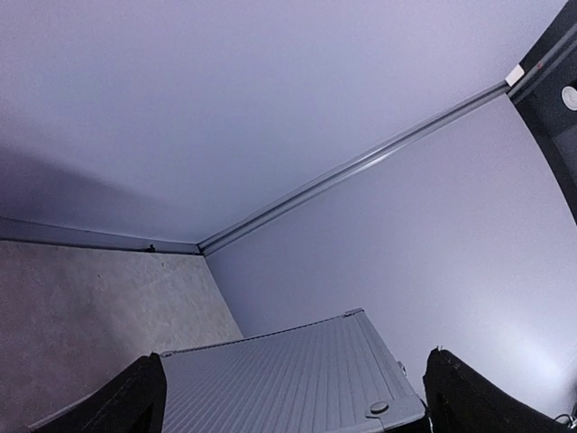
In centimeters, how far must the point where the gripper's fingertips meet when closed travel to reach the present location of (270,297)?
64.5

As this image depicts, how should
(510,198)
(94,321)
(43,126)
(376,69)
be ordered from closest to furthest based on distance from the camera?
(43,126) → (94,321) → (376,69) → (510,198)

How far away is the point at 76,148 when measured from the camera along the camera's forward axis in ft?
0.659

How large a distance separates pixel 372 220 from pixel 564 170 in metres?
3.046

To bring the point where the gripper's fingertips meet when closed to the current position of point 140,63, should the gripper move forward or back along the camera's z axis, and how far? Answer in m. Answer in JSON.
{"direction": "forward", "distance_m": 0.072}

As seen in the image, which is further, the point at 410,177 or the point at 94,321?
the point at 410,177

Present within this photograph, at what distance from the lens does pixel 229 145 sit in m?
0.345

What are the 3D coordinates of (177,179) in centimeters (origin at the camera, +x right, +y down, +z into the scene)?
(-13.1, -4.5, 35.6)

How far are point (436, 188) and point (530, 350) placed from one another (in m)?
0.518

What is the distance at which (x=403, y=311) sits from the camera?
26.92 inches

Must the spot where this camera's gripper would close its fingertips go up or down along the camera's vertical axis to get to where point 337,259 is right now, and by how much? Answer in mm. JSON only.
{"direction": "down", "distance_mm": 45}

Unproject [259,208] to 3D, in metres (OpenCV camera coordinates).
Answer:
(-0.068, -0.019, 0.709)

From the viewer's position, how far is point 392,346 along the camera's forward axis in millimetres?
675

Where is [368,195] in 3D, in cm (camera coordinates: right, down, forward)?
(18.4, -5.1, 73.0)

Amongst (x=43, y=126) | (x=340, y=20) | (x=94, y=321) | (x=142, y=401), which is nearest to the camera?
(x=142, y=401)

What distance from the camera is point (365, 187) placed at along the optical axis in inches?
28.85

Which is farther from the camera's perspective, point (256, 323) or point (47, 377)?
point (256, 323)

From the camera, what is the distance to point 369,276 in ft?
2.311

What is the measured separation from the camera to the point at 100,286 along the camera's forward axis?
1.009ft

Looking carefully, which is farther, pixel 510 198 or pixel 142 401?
pixel 510 198

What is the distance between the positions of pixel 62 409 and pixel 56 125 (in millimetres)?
212

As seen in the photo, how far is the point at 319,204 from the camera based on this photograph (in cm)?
73.9

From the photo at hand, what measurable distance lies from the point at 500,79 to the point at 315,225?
25.33 inches

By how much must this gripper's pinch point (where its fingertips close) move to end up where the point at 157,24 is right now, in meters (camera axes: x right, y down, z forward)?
(-0.075, -0.158, 0.051)

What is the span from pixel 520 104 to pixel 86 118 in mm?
3464

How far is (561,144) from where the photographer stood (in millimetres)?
2280

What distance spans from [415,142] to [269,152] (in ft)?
1.528
